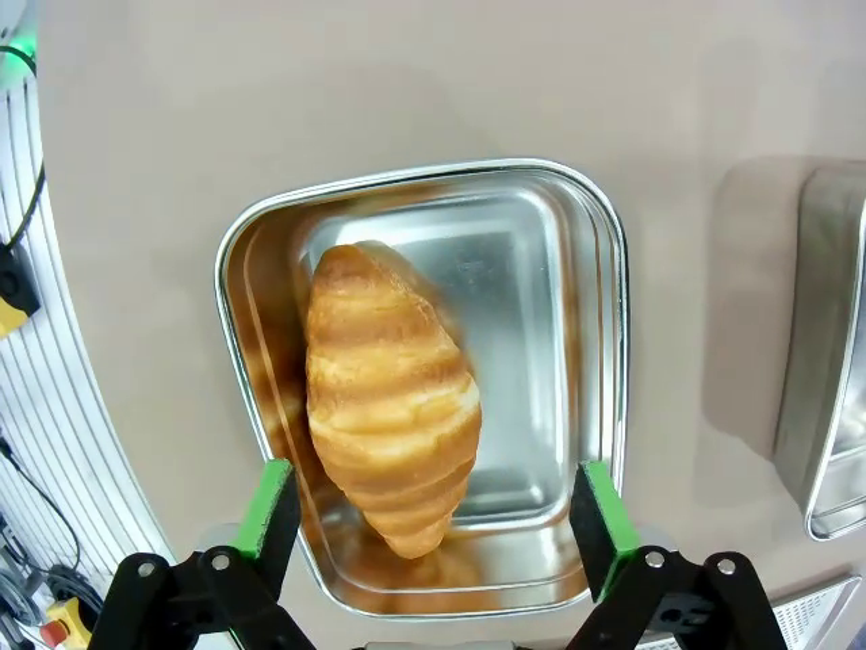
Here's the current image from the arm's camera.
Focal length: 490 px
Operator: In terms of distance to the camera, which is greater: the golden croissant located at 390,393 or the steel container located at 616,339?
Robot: the golden croissant
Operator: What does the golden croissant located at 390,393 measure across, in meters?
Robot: 0.067 m
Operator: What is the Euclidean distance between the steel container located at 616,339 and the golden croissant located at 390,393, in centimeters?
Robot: 7.9 cm
